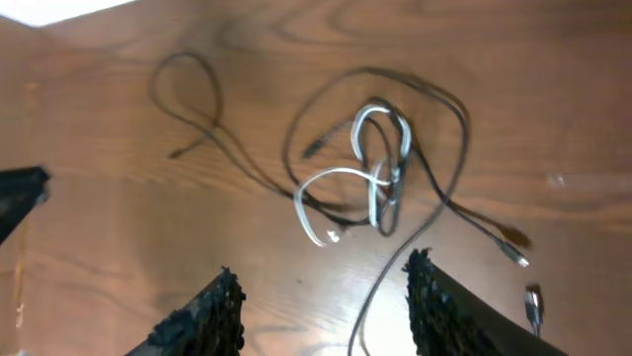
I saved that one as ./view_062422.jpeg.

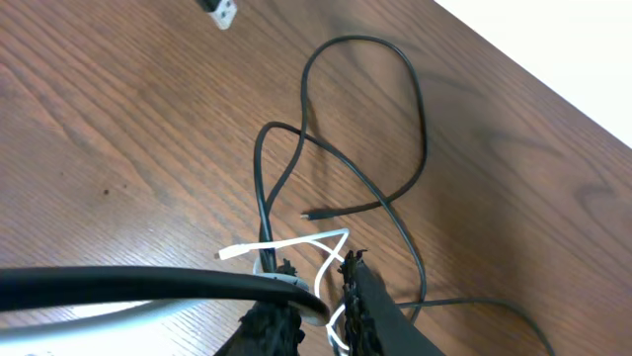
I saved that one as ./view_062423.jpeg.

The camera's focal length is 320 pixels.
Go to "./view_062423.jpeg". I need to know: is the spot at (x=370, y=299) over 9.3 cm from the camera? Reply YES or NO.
NO

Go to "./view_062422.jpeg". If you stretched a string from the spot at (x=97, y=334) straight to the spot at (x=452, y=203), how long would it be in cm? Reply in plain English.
About 73.6 cm.

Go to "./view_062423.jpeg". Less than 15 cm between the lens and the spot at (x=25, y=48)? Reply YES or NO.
NO

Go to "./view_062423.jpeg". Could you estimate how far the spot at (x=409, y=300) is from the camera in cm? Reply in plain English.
I'd estimate 30.9 cm.

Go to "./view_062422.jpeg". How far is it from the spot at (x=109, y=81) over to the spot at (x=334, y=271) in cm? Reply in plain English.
That's roughly 59.3 cm.

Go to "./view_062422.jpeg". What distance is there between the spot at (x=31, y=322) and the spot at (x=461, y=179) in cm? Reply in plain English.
100.9 cm or so.

